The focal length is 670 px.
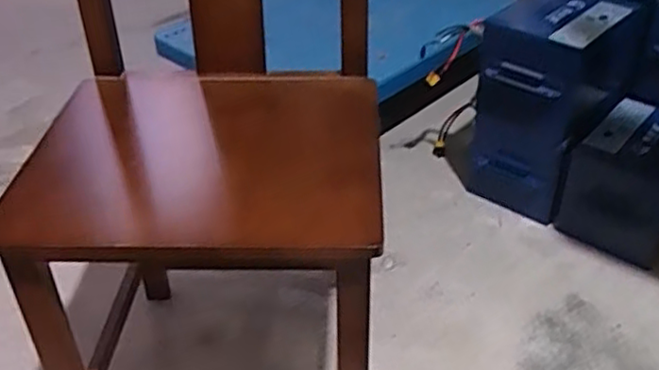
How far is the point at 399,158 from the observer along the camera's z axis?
1.589 m

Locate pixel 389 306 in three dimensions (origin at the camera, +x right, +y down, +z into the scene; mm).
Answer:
(102, 206, 1136)

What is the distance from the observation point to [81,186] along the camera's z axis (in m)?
0.748

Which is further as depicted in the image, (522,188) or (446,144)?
(446,144)

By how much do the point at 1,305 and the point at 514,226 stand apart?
96.3cm

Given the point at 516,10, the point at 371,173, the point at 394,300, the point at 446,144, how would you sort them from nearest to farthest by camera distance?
the point at 371,173 < the point at 394,300 < the point at 516,10 < the point at 446,144

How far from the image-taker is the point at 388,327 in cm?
109.1

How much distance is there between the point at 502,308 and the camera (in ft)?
3.739

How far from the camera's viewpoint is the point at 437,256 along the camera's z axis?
1278 mm

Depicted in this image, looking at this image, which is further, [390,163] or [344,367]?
[390,163]

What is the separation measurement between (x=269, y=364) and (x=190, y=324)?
16.6 centimetres

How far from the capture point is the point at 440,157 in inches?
61.04

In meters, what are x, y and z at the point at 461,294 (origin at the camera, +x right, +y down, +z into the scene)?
(0.231, 0.193, 1.171)

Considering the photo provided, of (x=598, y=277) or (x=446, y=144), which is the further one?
(x=446, y=144)

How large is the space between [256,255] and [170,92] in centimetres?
38.1

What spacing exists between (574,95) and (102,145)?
0.806 m

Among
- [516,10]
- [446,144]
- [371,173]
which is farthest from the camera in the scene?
[446,144]

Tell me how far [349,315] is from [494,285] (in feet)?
1.761

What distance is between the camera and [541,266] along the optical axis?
47.68 inches

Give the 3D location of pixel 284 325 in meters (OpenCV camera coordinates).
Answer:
(-0.075, 0.235, 1.127)

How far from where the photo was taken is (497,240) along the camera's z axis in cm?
129.7

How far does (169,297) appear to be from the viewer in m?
1.139

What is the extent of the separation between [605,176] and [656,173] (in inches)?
3.31
